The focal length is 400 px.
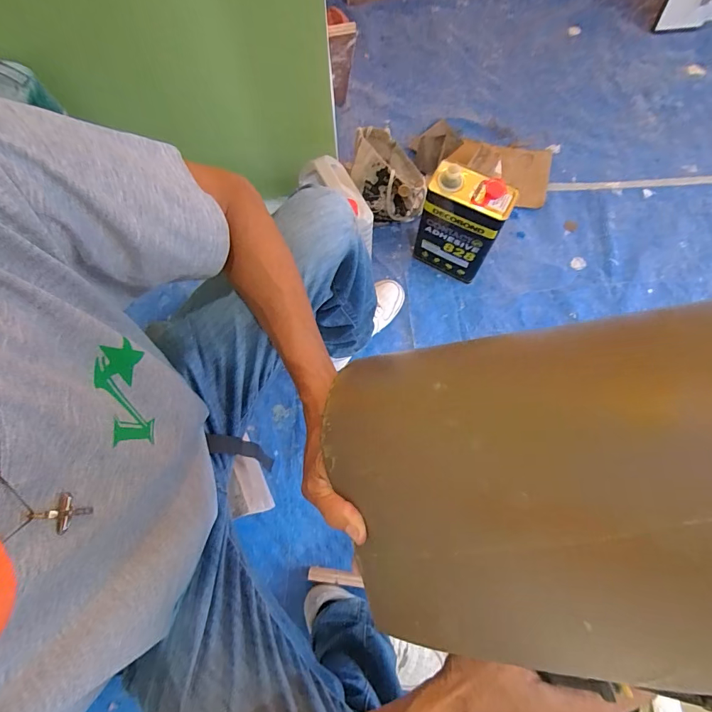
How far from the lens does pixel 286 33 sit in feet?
2.50

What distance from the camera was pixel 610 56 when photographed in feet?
4.25

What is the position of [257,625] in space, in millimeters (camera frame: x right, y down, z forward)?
(-103, 282, 417)

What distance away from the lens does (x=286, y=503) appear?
0.82m

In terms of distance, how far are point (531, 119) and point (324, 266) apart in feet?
3.59

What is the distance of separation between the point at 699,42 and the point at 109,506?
204.0cm

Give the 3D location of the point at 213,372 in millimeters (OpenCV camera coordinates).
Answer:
(-176, 21, 491)

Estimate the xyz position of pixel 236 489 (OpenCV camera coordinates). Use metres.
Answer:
(-0.191, 0.214, 0.641)

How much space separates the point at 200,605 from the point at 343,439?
10.37 inches

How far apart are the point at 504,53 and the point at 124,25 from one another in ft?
3.69

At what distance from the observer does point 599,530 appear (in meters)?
0.20

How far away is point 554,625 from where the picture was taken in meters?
0.21

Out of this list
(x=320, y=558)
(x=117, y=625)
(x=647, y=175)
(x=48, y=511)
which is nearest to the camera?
(x=48, y=511)

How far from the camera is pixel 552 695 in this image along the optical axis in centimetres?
23.0

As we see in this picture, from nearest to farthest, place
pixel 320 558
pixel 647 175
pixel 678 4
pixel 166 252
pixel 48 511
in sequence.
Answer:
1. pixel 48 511
2. pixel 166 252
3. pixel 320 558
4. pixel 647 175
5. pixel 678 4

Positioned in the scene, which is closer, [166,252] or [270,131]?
[166,252]

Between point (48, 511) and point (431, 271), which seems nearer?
point (48, 511)

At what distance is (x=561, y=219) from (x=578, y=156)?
0.763 ft

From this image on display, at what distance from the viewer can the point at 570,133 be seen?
46.14 inches

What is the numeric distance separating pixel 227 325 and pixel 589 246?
0.98 m

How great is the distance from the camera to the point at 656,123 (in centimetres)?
121.2

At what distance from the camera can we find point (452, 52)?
1.33 metres

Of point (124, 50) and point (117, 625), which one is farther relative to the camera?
point (124, 50)
